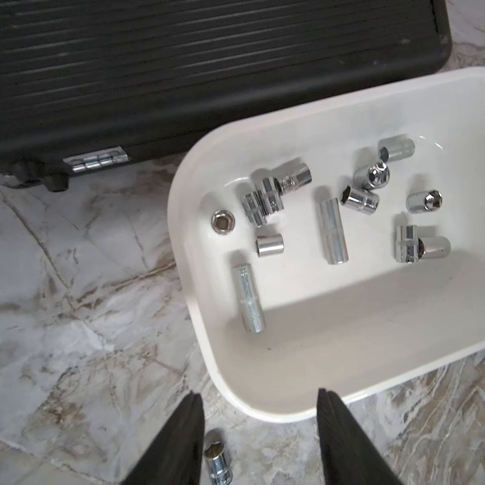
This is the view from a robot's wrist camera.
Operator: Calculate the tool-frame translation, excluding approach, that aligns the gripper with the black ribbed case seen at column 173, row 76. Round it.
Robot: It's 2 in to the left and 4 in up.
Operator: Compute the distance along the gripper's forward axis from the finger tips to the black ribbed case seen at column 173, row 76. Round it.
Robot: I'd say 4 in.
